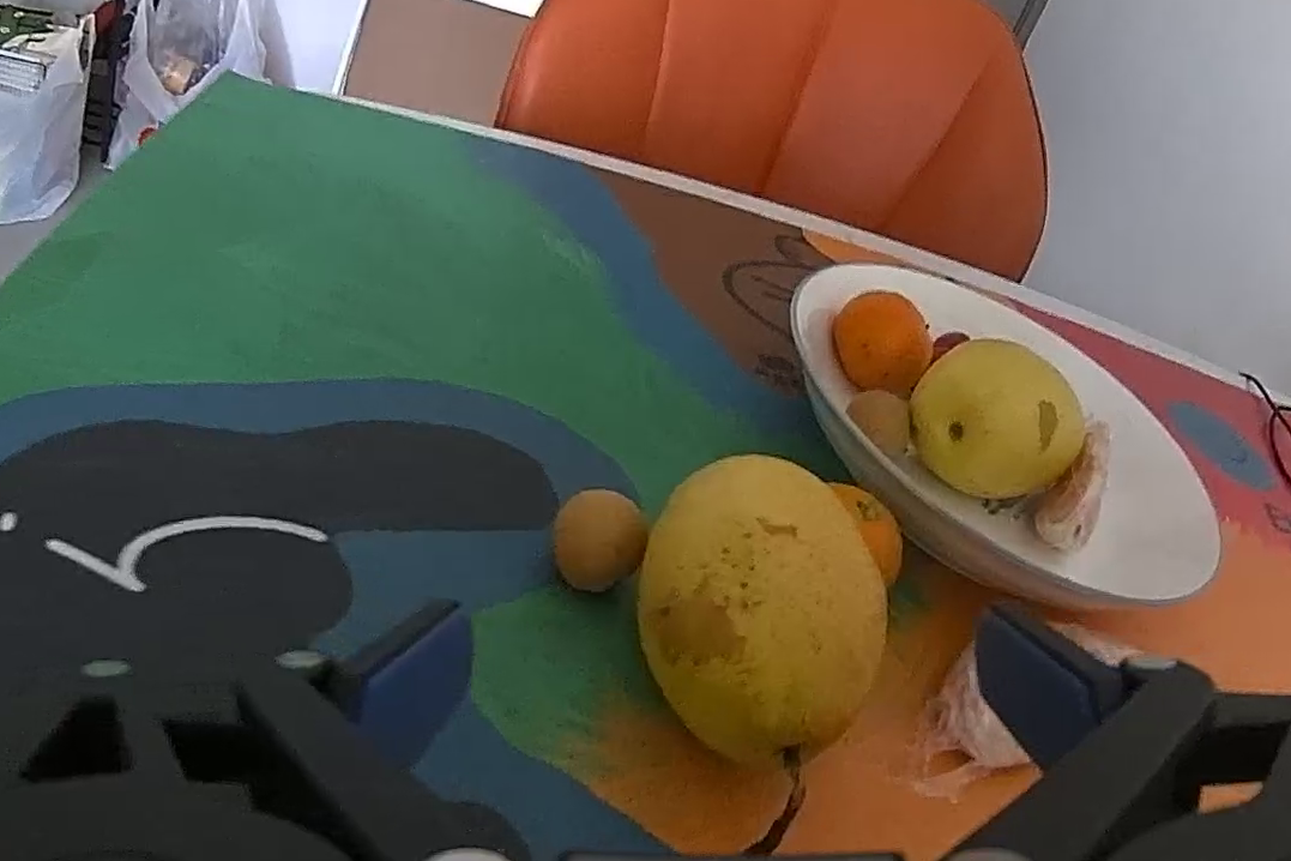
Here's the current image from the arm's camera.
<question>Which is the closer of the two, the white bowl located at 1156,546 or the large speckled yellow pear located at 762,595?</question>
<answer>the large speckled yellow pear</answer>
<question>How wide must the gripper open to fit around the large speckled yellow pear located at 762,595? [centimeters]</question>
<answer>5.8 centimeters</answer>
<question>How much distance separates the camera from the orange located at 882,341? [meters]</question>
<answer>0.350 meters</answer>
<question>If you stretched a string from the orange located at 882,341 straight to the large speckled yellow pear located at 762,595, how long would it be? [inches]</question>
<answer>7.1 inches</answer>
